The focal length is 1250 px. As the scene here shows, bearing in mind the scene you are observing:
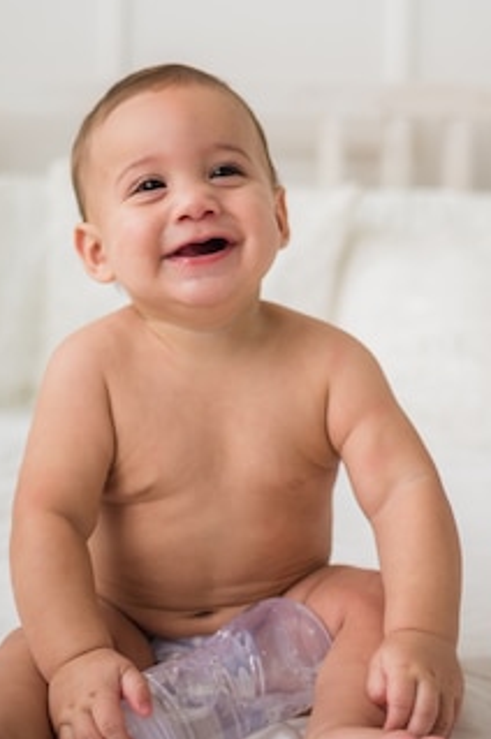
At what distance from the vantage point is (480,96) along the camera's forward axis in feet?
7.50

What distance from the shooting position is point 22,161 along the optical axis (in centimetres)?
234

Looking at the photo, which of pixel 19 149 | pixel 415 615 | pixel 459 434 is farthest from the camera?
pixel 19 149

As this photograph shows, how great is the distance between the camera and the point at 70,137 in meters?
2.35

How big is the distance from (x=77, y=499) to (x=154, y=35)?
5.36 feet

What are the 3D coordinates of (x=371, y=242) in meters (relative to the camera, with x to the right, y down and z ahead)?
(0.20, -0.20, 1.98)

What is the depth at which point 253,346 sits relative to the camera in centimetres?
95

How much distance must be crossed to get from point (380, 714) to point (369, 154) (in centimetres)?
175

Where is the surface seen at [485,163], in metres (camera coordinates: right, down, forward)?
(0.48, -0.41, 2.47)

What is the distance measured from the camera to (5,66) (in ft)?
7.61

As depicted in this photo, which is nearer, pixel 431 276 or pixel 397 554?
pixel 397 554

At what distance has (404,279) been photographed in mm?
1924

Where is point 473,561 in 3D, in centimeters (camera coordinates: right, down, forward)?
(23, 19, 129)

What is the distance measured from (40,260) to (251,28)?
0.68 meters

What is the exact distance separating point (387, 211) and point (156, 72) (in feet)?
3.79

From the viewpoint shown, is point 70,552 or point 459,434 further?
point 459,434

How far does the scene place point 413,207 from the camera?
204 cm

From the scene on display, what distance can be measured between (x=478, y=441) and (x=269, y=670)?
1.03 metres

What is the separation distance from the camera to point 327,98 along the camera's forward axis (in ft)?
7.35

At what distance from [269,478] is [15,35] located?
162cm

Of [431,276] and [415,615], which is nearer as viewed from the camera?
[415,615]

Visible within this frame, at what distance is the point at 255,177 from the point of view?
906 millimetres

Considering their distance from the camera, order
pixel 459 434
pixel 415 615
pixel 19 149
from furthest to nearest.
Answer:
pixel 19 149 → pixel 459 434 → pixel 415 615
